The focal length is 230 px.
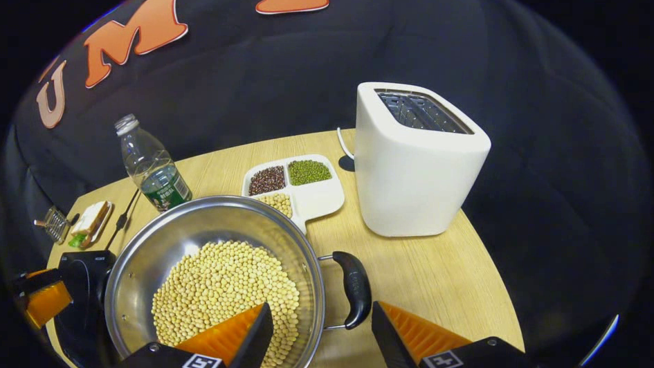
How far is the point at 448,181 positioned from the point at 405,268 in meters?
0.124

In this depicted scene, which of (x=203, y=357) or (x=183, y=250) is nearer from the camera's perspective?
(x=203, y=357)

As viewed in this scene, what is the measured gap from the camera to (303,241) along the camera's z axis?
7.48 inches

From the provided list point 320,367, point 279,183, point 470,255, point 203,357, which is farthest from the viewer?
point 279,183

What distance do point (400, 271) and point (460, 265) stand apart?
8.4cm

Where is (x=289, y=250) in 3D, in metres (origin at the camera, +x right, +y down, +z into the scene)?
(-0.039, 0.077, 0.217)

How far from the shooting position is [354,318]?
0.477 ft

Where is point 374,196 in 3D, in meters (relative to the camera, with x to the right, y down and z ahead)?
(0.052, 0.014, 0.237)

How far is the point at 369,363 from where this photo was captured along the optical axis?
0.465 ft

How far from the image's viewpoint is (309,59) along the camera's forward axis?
16.85 inches

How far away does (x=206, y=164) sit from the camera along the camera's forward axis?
464 mm

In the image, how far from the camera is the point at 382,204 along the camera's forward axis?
0.766 feet

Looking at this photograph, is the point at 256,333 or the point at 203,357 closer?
the point at 203,357

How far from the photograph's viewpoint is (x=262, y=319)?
10.6 centimetres

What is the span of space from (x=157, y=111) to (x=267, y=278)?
567mm

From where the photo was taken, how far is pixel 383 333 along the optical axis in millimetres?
101

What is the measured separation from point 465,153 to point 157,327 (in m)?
0.405

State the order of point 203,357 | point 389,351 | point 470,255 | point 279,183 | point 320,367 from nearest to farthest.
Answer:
point 203,357 → point 389,351 → point 320,367 → point 470,255 → point 279,183

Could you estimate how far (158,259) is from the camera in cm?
22.0

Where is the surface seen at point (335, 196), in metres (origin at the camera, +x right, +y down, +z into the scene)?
(0.013, 0.020, 0.326)

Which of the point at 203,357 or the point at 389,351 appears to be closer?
the point at 203,357

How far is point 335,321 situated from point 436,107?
1.066 feet
